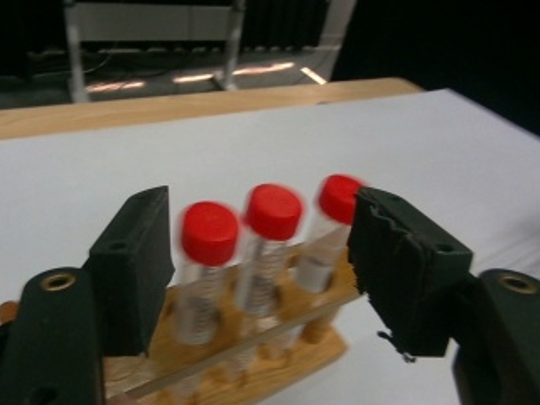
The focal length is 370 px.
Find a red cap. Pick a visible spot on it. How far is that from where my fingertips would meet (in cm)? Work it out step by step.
Where the fingertips would meet: at (259, 227), depth ≈ 11.4 cm
Red cap: at (208, 232), depth ≈ 11.4 cm
Ahead = object depth − fingertip depth = 11.4 − 11.4 = 0.0 cm
Right of the fingertips ≈ -1.6 cm
Down from the fingertips ≈ 0.1 cm
Straight-line distance = √(ahead² + right² + down²) = √(0.0² + (-1.6)² + 0.1²) = 1.6 cm
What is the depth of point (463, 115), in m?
0.57
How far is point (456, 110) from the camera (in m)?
0.58
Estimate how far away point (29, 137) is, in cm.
35.5
